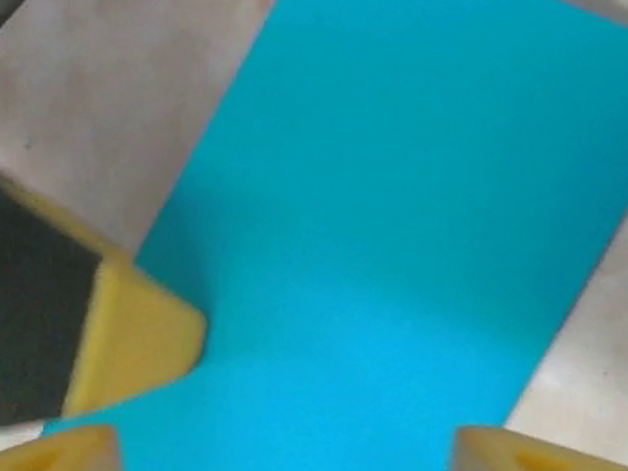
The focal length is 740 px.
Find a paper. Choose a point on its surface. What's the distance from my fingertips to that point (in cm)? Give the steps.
Where the fingertips would meet: at (287, 463), depth: about 9.3 cm
Paper: at (413, 234), depth: about 18.0 cm
Forward = object depth - fingertip depth = 18.0 - 9.3 = 8.7 cm
Right of the fingertips: about 3.1 cm
Down from the fingertips: about -2.3 cm
Straight-line distance = sqrt(forward^2 + right^2 + down^2) = sqrt(8.7^2 + 3.1^2 + (-2.3)^2) = 9.5 cm
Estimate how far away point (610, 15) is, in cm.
18.1
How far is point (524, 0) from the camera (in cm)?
17.7
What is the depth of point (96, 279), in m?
0.156
